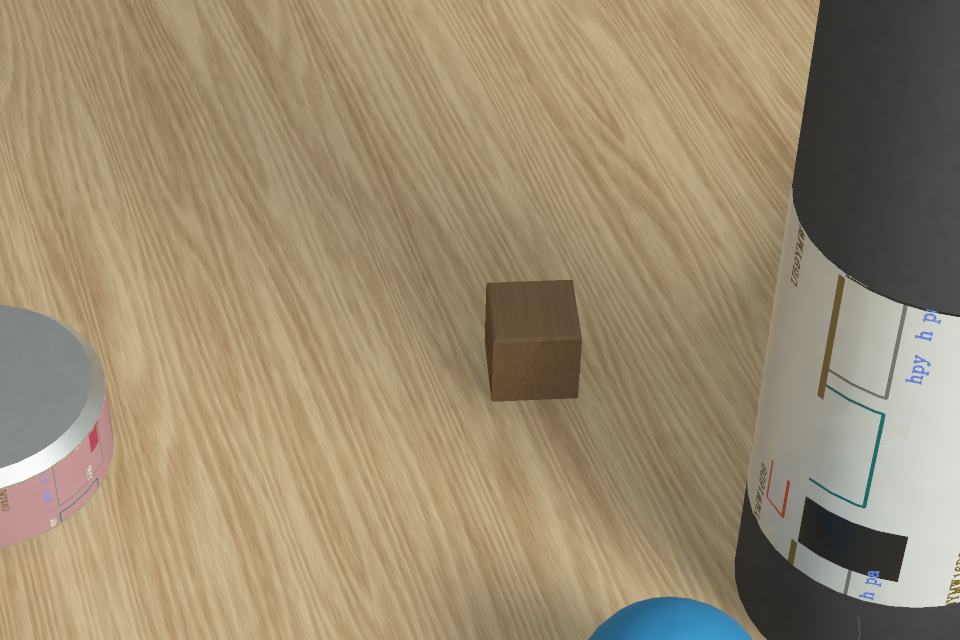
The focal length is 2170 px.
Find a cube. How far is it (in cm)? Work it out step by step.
Location: (532, 340)
Edges: (531, 281), (535, 399)
Size in the image = sqrt((535 - 531)^2 + (399 - 281)^2) = 118 px
True size: about 4.0 cm
Distance from the camera = focal length * true size / size in the image = 2170 * 4.0 / 118 = 73.6 cm
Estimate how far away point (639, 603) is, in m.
0.613
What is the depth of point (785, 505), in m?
0.626
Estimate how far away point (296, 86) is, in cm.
86.5
